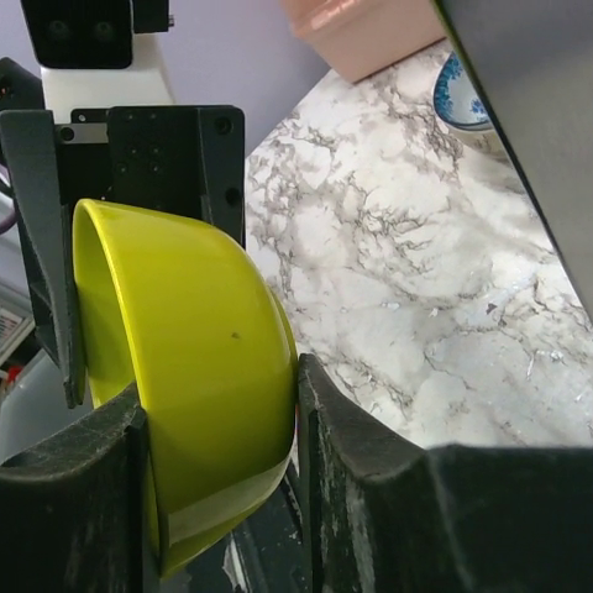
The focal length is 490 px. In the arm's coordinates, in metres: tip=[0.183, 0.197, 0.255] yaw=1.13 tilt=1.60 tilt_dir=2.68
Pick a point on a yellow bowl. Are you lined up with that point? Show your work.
Yellow bowl: pixel (183, 320)
Where the gripper would land if it went straight down: (516, 538)
Offset right in the picture ≈ 0.017 m, ignoring height (the point only appears left of the landing spot because of the viewpoint)
Offset up in the picture ≈ -0.015 m, ignoring height (the point only appears above the landing spot because of the viewpoint)
Picture right, in the arm's axes = (cos(yaw), sin(yaw)) = (cos(1.13), sin(1.13)) = (0.427, 0.904)
Picture up, in the arm's axes = (-sin(yaw), cos(yaw)) = (-0.904, 0.427)
Move = offset right × picture right + offset up × picture up = 0.017 × (0.427, 0.904) + (-0.015) × (-0.904, 0.427) = (0.021, 0.009) m
New position = tip + move = (0.183, 0.197) + (0.021, 0.009) = (0.204, 0.206) m
Distance to move = √(0.021² + 0.009²) = 0.023 m
Lined up (within 0.02 m)? 0.023 ≥ 0.02, so no
